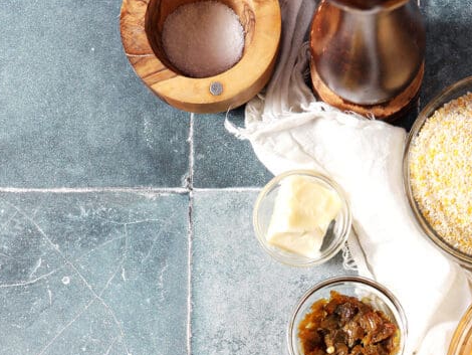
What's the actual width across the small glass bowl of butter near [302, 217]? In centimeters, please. Approximately 6.3 centimeters.
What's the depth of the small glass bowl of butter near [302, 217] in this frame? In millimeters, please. The depth is 807 millimeters.
